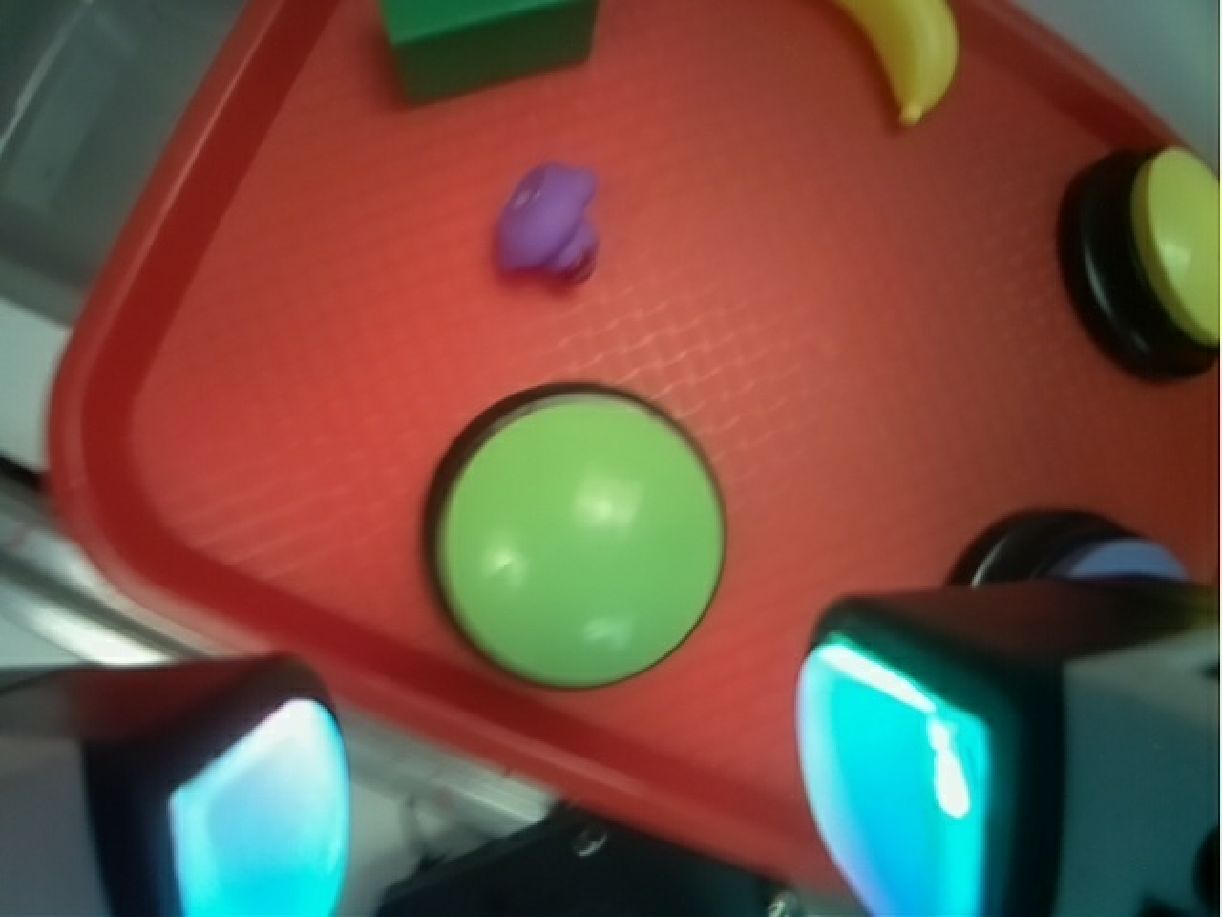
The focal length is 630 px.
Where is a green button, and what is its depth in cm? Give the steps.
Position in the image: (577, 537)
Opposite edges: (424, 536), (724, 536)
Span in pixels = 724 - 424 = 300 px
True span ≈ 7.6 cm
Distance = focal length × true span / span in pixels = 630 × 7.6 / 300 = 16.0 cm
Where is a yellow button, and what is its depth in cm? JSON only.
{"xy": [1165, 251], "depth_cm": 17.8}
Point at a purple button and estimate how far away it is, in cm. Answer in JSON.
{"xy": [1098, 558], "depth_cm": 16.8}
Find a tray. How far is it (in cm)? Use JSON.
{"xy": [231, 383], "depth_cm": 17.9}
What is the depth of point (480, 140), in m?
0.188
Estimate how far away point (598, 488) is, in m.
0.154
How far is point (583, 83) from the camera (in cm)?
19.2
